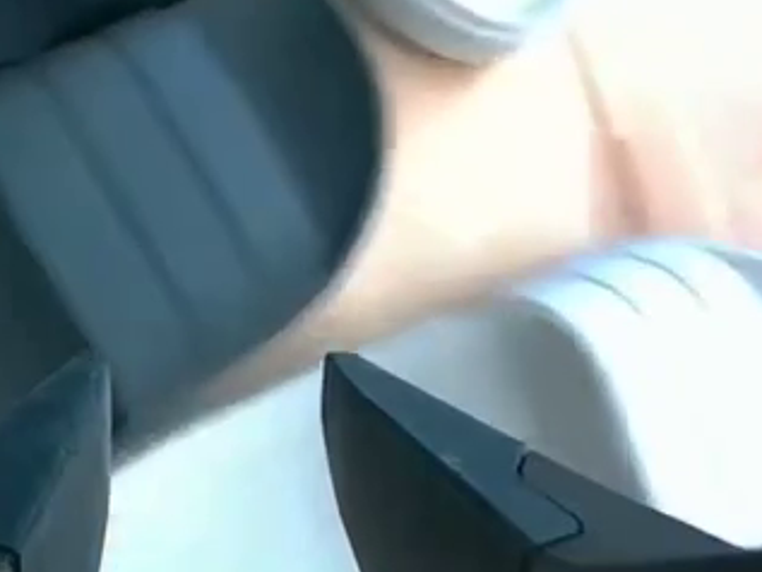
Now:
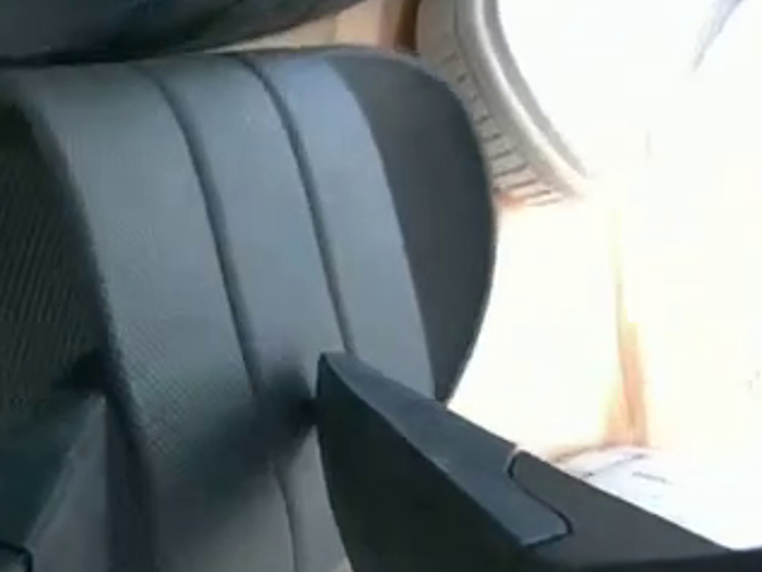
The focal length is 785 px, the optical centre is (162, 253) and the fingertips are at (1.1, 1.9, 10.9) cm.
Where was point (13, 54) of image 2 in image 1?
[12, 56]
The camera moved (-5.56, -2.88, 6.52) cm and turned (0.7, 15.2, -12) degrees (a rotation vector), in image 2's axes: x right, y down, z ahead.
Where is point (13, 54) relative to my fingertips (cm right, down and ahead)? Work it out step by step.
In image 1: (12, 56)
Lens distortion: small
Corrected for the turn = (12, 56) rotated by (-0.7, -15.2, 12) degrees = (-169, -2)
Disparity in x = -169 - 13 = -182 px
Pixels from centre = -169 - 162 = -331 px
Depth = (focal length * move right - pixels from centre * move ahead) / disparity = (785 * (-5.56) - (-331) * 6.52) / (-182) = (-4364.6 - (-2158.12)) / (-182) = -2206.48 / (-182) = 12.1 cm
Right of the camera = (x - centre x) * depth / focal length = (13 - 162) * 12.1 / 785 = -2.3 cm
Down from the camera = (y - centre y) * depth / focal length = (54 - 253) * 12.1 / 785 = -3.1 cm
Offset = (right, down, depth) - fingertips = (-2.3, -3.1, 12.1) - (1.1, 1.9, 10.9) = (-3.4, -5.0, 1.2) cm
Between the fingers? no
